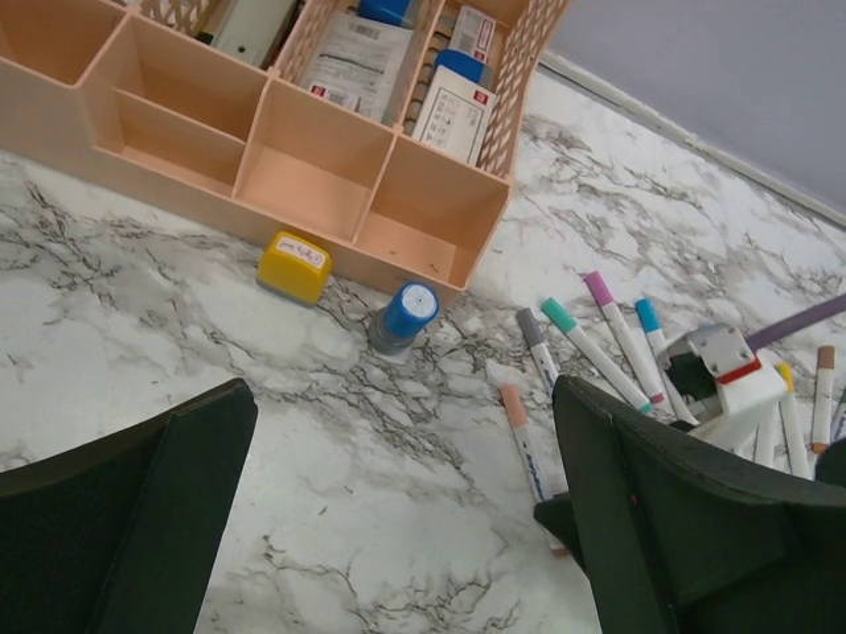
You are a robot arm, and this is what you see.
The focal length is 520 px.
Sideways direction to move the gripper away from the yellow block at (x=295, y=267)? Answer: right
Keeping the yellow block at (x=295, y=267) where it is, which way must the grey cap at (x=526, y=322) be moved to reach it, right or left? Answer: left
